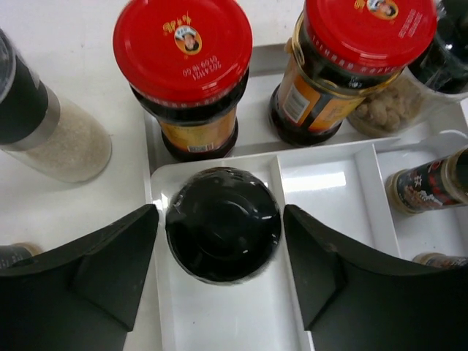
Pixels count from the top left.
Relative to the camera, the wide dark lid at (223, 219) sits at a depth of 12.9 cm.
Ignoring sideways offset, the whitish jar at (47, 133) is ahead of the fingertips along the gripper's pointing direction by 5.3 cm.
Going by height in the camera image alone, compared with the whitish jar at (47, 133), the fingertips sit lower.
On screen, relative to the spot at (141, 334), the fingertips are higher.
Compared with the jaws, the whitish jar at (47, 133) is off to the left.
